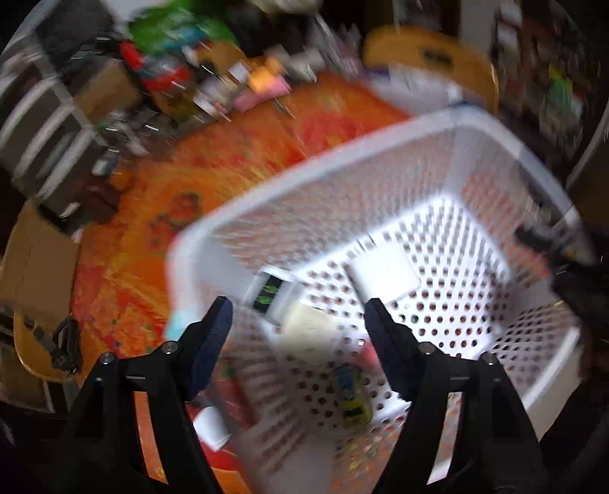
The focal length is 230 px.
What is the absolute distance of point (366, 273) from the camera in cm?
20.7

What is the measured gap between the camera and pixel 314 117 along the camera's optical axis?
1.327 feet

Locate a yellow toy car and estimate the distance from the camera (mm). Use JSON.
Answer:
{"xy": [354, 397], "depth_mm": 164}

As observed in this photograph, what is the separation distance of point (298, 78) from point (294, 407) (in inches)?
24.79

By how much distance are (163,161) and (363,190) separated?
0.46 meters

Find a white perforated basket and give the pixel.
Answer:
(495, 129)

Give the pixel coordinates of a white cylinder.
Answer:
(211, 426)

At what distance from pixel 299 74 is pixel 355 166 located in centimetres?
47.7

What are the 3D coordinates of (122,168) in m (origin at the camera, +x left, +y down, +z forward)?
(0.400, -0.163, 0.409)

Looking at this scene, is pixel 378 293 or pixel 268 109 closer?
pixel 378 293

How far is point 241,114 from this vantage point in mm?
467

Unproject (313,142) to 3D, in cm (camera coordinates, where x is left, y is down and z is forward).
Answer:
(-2.6, -16.3, 36.9)

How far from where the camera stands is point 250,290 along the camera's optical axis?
0.677 feet

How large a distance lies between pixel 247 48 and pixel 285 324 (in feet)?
3.62

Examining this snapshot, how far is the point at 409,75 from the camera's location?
1.627 ft

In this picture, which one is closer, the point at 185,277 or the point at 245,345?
the point at 185,277

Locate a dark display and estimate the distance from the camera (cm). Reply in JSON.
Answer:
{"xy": [268, 295], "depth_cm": 20.1}

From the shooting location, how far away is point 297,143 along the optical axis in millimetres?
375

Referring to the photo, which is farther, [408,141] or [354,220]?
[354,220]

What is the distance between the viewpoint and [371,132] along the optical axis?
357mm

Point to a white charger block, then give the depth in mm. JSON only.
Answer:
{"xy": [385, 276], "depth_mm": 204}

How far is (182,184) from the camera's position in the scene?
0.39 m
